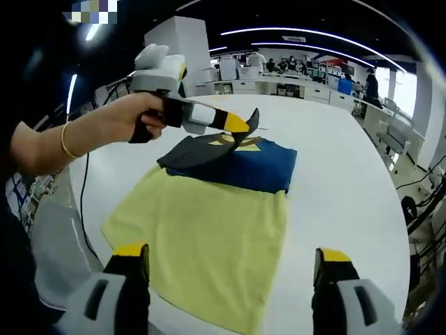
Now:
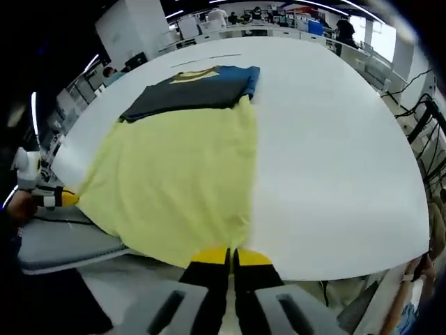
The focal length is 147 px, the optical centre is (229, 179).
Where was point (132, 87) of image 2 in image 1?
hidden
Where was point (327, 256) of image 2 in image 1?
out of view
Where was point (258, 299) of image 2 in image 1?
on the gripper
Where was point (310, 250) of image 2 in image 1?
out of view
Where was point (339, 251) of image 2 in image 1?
out of view
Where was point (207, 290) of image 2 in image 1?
on the gripper
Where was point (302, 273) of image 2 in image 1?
out of view
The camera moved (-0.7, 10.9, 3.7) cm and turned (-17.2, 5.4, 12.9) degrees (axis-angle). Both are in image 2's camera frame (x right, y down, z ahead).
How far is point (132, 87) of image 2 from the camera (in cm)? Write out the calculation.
Match in image 1: hidden, so can't triangulate
Depth by eye ~ 44.2 cm
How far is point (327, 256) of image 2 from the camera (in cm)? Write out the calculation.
Match in image 1: out of view, so can't triangulate
Depth by eye ~ 9.5 cm
